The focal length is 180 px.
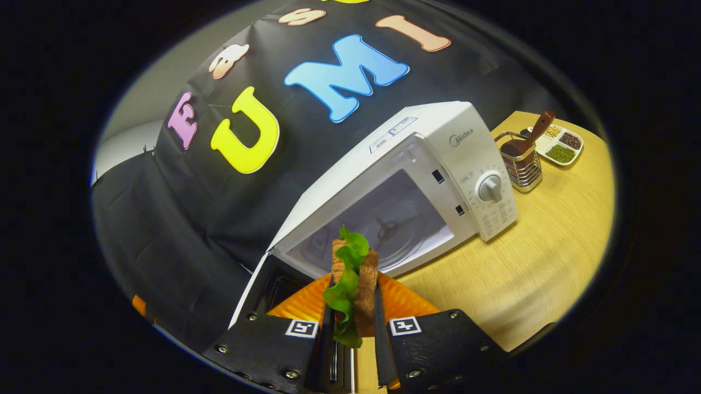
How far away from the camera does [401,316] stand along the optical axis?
7.4 centimetres

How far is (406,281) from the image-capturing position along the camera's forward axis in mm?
294

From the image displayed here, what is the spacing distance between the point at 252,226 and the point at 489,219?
0.809 meters

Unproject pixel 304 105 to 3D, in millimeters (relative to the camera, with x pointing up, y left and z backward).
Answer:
(343, 152, -467)

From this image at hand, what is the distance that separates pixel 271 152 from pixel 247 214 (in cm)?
33.4

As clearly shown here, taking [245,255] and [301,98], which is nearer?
[301,98]

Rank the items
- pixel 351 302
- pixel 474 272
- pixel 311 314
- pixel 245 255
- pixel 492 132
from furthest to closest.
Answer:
pixel 245 255
pixel 492 132
pixel 474 272
pixel 351 302
pixel 311 314

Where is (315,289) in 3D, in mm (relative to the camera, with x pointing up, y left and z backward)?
(-72, 27, -109)

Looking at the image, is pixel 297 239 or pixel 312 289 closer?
pixel 312 289

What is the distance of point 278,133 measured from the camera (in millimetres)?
494

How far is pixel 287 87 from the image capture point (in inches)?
17.23

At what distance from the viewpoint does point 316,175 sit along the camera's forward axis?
56.4cm

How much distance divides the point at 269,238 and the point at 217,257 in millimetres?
411

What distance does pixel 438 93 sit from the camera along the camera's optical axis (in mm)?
412

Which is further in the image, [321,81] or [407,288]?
[321,81]

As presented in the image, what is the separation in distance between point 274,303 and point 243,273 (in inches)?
31.22

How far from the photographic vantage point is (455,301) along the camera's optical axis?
0.624 ft

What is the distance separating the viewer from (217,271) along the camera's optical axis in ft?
2.383

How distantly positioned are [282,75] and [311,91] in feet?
0.475

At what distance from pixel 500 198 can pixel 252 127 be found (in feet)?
2.328

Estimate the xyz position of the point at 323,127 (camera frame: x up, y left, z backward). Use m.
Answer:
(0.258, 0.091, -0.497)

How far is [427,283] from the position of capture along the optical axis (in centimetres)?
25.7

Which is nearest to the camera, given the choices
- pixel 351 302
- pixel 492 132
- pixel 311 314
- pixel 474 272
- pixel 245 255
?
pixel 311 314
